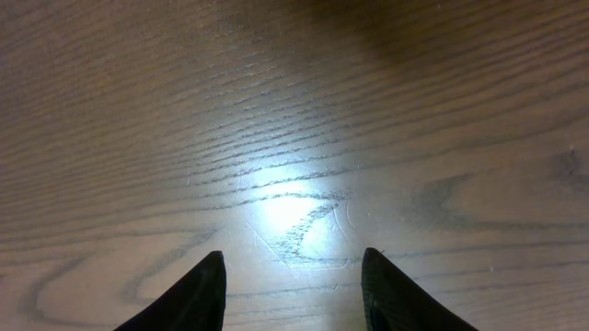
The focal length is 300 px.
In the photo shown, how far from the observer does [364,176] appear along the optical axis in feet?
0.59

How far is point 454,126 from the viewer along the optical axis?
0.16 m

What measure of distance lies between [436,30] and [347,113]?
2.32 inches

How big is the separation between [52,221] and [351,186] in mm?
212

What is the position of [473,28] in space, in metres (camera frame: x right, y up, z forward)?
(0.089, 0.066, 0.145)

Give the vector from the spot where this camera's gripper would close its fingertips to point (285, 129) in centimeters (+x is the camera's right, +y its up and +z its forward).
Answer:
(-0.3, 5.5, 7.7)

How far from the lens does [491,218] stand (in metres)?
0.18

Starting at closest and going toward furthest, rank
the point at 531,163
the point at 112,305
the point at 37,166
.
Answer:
the point at 531,163, the point at 37,166, the point at 112,305

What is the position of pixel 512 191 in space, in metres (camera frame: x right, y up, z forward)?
(0.131, -0.016, 0.176)

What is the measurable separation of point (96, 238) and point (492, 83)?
27.2 centimetres

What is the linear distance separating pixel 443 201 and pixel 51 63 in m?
0.24

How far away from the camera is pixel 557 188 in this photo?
174mm

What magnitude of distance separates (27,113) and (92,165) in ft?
0.15

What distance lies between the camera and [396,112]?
0.16 m

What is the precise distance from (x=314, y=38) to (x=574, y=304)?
0.25 meters

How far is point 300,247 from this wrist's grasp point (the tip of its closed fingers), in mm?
112

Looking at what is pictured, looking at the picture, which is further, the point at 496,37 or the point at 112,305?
the point at 112,305

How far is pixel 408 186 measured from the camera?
18.0 centimetres

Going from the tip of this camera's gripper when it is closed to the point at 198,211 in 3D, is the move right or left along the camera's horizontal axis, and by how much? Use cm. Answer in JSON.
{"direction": "left", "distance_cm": 6.2}

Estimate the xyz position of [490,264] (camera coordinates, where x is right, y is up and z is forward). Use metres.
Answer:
(0.133, -0.067, 0.198)

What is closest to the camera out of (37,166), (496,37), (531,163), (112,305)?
(496,37)

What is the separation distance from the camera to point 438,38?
5.80 inches

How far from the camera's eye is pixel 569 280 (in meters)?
0.20

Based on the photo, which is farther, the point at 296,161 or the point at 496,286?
the point at 496,286

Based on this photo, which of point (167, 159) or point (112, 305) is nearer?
point (167, 159)

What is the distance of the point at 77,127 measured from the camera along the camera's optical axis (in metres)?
0.18

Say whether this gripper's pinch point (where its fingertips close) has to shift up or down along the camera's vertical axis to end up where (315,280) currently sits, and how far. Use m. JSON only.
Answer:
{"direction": "down", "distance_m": 0.049}
